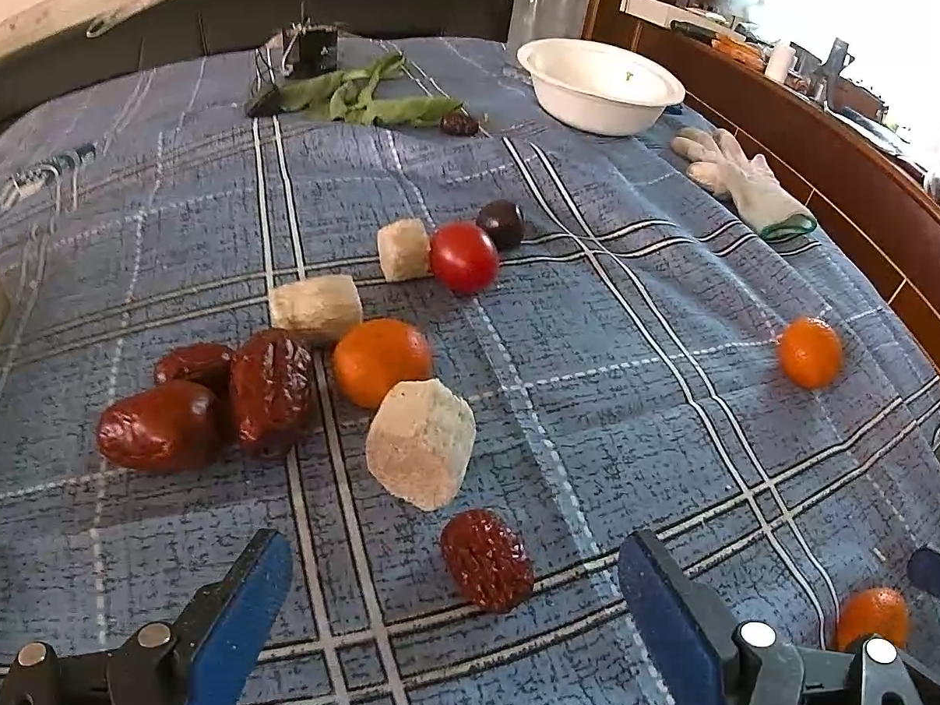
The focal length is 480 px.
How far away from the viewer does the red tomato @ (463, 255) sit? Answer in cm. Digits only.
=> 18.7
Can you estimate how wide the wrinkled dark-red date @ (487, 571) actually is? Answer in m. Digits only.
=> 0.021
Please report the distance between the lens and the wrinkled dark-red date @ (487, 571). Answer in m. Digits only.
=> 0.122
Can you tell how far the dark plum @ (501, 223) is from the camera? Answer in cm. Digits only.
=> 21.8
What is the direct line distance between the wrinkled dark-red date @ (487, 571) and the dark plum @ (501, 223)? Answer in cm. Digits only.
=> 16.3
